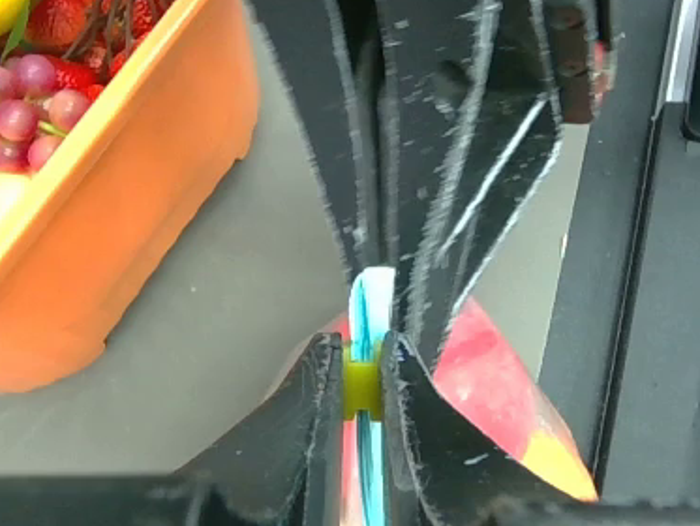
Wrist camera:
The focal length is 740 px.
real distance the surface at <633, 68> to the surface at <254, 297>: 27 centimeters
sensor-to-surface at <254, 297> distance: 41 centimeters
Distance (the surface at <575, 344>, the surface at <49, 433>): 29 centimeters
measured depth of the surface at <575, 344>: 39 centimeters
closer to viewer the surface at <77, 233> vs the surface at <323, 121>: the surface at <323, 121>
